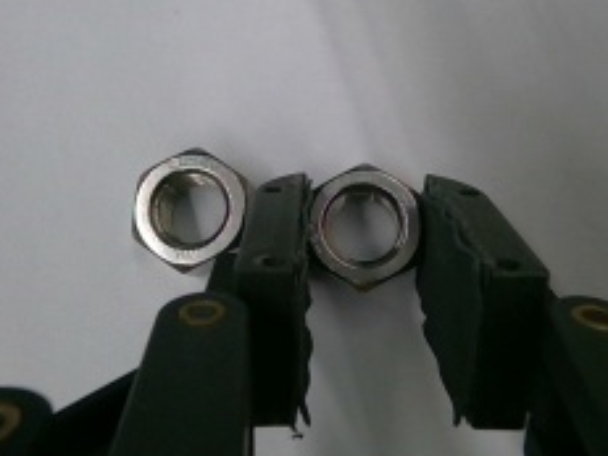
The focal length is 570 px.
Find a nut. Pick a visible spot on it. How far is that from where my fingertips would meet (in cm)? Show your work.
Where the fingertips would meet: at (352, 212), depth ~ 11.2 cm
Nut: at (193, 170), depth ~ 10.9 cm
Forward = object depth - fingertip depth = 10.9 - 11.2 = -0.3 cm
Right of the fingertips ~ -3.0 cm
Down from the fingertips ~ -0.8 cm
Distance = sqrt(forward**2 + right**2 + down**2) = sqrt((-0.3)**2 + (-3.0)**2 + (-0.8)**2) = 3.1 cm
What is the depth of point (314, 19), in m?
0.13
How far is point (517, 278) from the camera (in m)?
0.07
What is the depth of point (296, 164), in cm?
11.9
